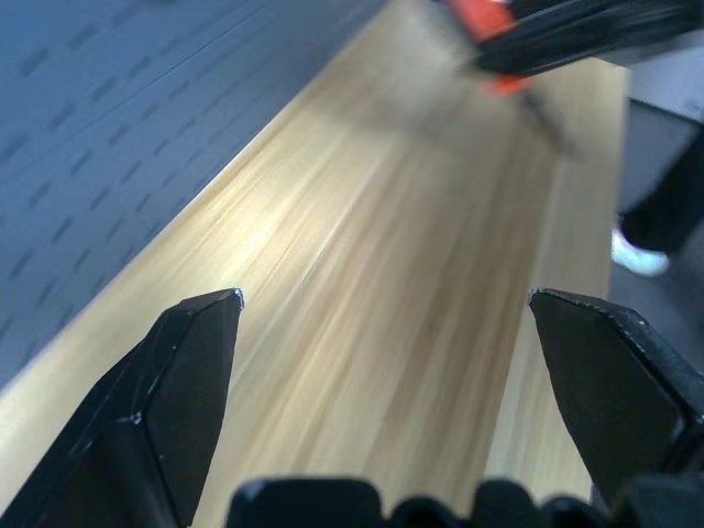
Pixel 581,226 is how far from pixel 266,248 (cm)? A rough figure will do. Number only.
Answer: 25
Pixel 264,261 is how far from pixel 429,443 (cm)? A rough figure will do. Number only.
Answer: 15
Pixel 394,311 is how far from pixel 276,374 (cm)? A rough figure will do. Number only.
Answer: 8
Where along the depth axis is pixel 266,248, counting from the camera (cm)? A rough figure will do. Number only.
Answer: 29
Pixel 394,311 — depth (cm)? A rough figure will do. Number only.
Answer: 27
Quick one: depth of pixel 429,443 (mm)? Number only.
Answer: 231
